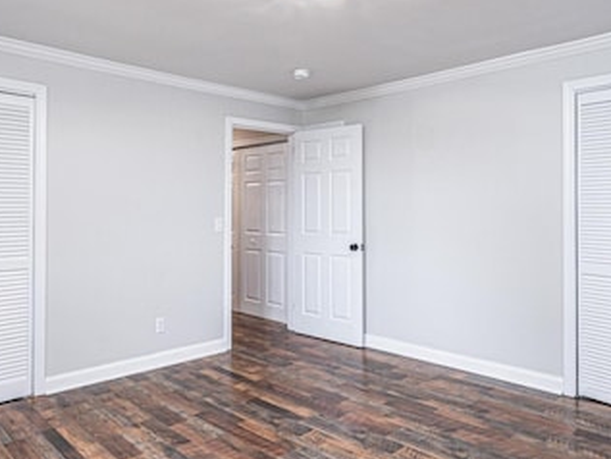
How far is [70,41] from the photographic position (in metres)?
3.56

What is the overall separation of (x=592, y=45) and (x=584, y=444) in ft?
8.32

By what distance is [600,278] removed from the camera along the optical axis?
3683mm

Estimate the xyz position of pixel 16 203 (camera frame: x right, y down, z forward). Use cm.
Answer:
(-201, -19, 365)

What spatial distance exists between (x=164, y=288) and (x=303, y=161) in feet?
6.33

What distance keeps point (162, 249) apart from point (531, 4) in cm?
324

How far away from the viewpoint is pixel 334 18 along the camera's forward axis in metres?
3.15

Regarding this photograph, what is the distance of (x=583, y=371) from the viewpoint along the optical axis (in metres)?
3.78

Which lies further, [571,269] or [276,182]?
[276,182]

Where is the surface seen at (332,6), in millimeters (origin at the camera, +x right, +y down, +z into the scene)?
(150, -1272, 2972)

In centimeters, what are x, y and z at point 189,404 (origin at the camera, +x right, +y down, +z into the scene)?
(-78, 116, 363)

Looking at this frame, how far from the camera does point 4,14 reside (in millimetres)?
3040

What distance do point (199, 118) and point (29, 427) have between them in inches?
107

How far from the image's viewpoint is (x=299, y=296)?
18.4 feet

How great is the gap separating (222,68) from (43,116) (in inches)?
55.1

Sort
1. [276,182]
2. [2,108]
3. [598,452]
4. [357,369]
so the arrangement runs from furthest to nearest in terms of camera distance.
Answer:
[276,182], [357,369], [2,108], [598,452]

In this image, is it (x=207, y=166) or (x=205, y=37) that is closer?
(x=205, y=37)

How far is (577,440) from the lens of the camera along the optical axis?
312 cm

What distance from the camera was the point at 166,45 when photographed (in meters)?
3.64

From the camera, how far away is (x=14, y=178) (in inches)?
143

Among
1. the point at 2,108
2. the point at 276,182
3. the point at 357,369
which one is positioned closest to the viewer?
the point at 2,108

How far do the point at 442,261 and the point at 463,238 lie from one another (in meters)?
0.28

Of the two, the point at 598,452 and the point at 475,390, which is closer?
the point at 598,452
